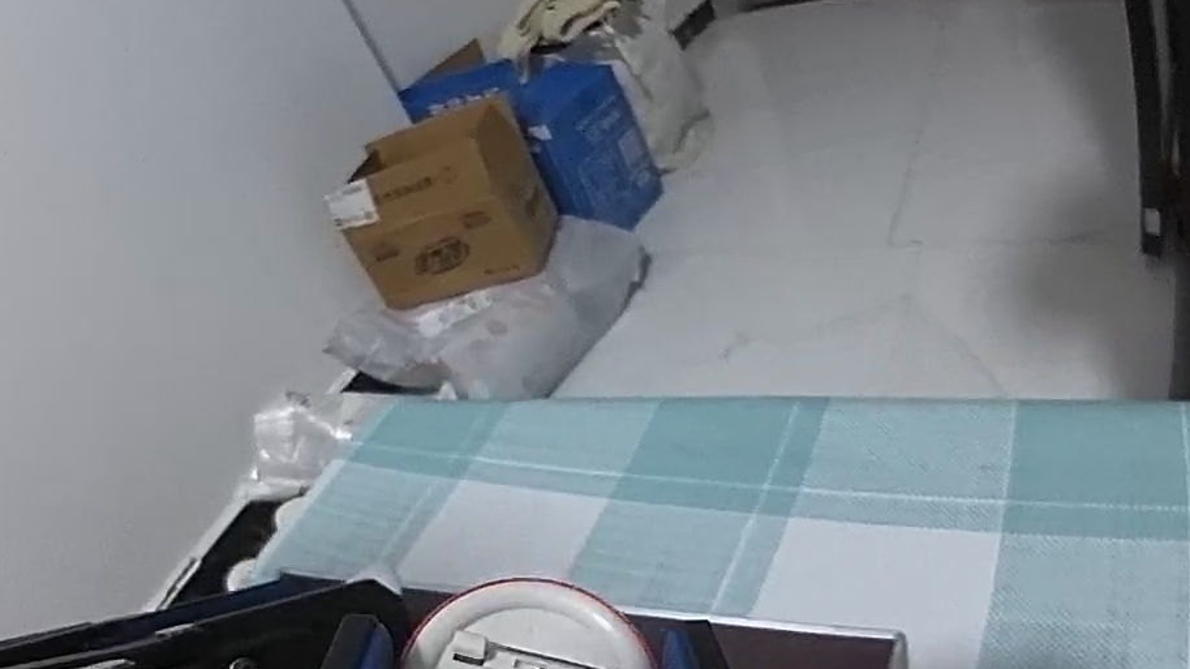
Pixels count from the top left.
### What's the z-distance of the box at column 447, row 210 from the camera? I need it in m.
1.057 m.

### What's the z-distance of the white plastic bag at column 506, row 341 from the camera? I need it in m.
1.042 m.

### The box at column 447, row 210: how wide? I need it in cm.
Something like 28.4 cm.

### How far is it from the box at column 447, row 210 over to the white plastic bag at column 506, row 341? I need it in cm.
Around 19.9 cm, point to point.

